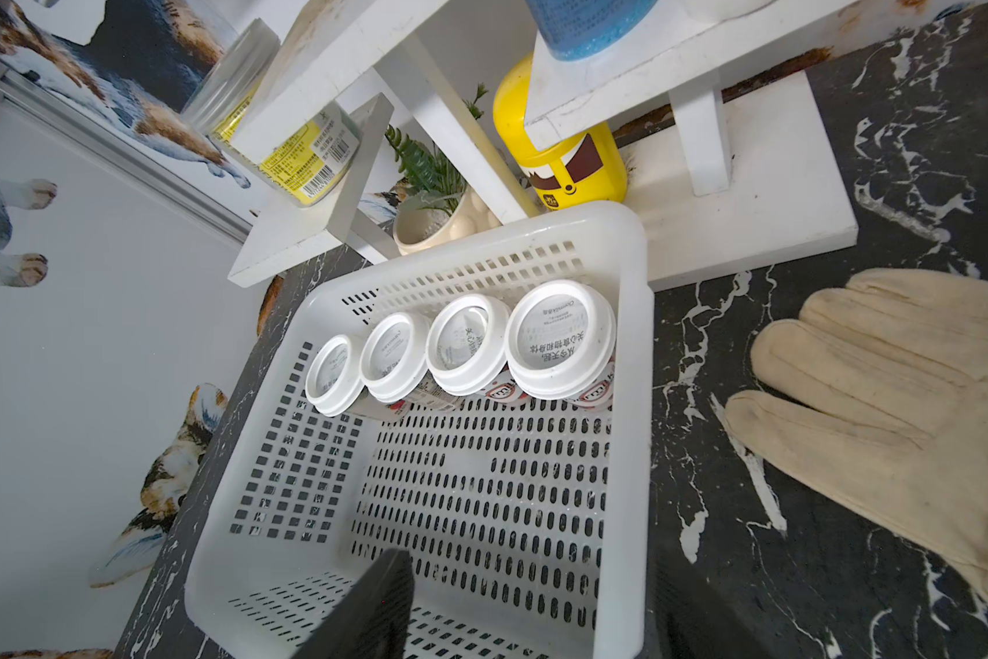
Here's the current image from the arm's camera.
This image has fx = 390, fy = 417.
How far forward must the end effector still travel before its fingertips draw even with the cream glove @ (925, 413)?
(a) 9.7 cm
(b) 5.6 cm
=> a
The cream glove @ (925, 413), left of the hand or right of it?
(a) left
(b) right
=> b
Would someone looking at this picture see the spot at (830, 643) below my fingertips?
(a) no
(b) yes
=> b
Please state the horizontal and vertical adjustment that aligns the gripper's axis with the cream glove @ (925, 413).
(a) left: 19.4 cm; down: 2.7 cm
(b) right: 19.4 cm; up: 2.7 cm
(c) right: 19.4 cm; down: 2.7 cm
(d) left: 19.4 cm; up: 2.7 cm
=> c
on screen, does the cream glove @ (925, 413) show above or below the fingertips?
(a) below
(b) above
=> b
